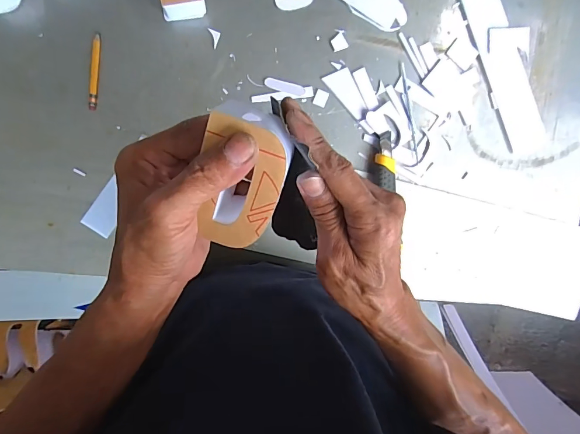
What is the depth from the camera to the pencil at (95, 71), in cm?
45.7
